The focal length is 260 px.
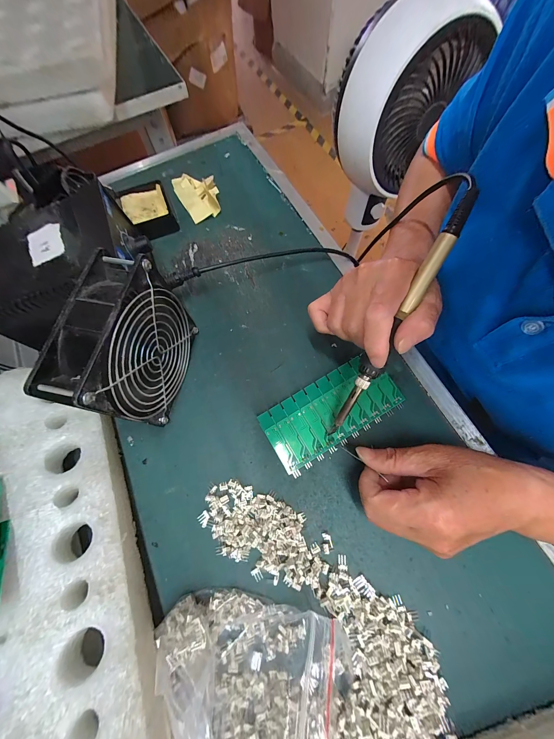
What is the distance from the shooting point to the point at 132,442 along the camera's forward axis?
0.866 feet

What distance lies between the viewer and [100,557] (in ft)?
0.626

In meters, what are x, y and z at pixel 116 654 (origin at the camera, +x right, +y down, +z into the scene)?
(-0.106, 0.188, 0.164)

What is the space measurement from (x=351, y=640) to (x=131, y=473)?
239 mm

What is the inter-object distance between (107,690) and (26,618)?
7.3cm

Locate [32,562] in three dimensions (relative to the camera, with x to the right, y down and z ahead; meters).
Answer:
(-0.180, 0.142, 0.185)

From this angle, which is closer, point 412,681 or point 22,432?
point 412,681

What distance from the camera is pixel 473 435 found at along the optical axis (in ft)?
0.822

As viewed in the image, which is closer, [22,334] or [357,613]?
[357,613]

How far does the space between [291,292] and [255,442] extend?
183 mm

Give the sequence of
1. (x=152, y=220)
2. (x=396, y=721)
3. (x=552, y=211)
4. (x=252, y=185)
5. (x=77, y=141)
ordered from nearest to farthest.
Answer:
(x=552, y=211) < (x=396, y=721) < (x=152, y=220) < (x=252, y=185) < (x=77, y=141)

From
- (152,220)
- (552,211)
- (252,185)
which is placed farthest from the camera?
(252,185)

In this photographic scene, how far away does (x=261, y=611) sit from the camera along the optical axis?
8.13 inches

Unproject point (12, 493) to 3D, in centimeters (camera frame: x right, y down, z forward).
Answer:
(-21.1, 9.9, 20.2)

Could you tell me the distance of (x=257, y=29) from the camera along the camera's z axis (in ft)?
5.667

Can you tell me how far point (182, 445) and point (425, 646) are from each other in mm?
263

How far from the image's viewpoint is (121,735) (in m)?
0.145

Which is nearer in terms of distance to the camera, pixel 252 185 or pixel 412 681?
pixel 412 681

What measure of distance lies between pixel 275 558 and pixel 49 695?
0.158m

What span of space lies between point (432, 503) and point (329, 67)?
2.299 m

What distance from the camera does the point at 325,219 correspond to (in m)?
1.374

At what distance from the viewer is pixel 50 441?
0.738 feet

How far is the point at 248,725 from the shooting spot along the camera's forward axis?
18.1 centimetres
